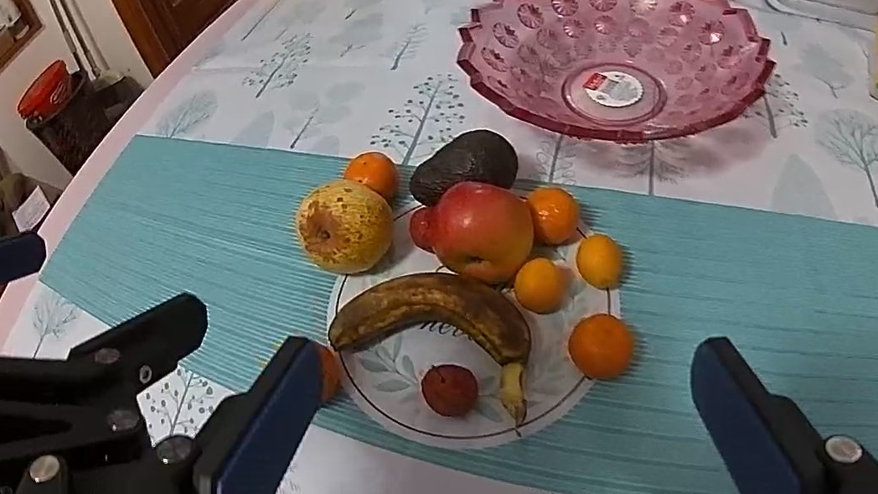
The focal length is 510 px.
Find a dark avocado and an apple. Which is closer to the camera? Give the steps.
Dark avocado: at (479, 154), depth ≈ 36.2 cm
Apple: at (479, 226), depth ≈ 31.8 cm
Comparison: 31.8 < 36.2
Answer: apple
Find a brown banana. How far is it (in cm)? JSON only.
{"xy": [405, 302], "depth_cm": 31.9}
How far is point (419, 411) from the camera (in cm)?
29.7
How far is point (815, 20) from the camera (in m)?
0.53
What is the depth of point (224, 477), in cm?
6.7
